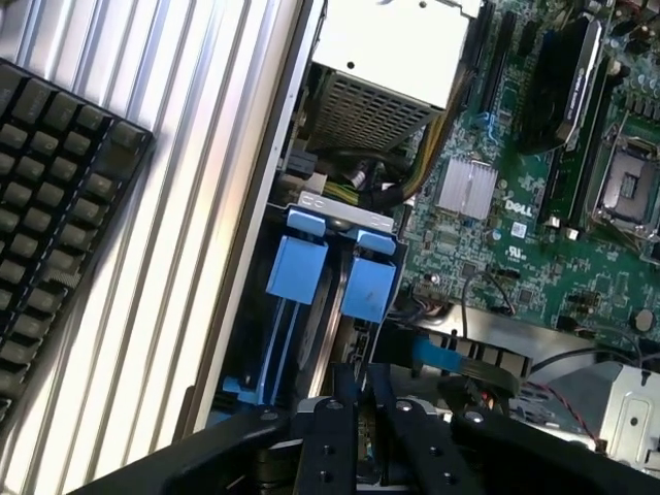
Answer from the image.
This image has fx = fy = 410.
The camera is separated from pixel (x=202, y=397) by 158mm.
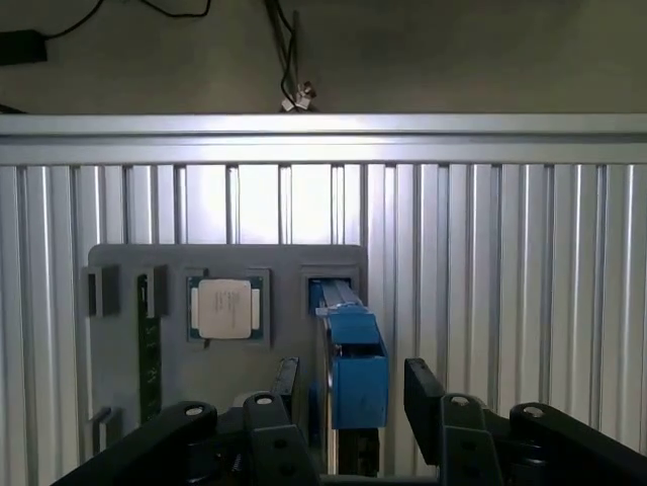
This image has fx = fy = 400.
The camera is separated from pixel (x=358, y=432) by 147mm.
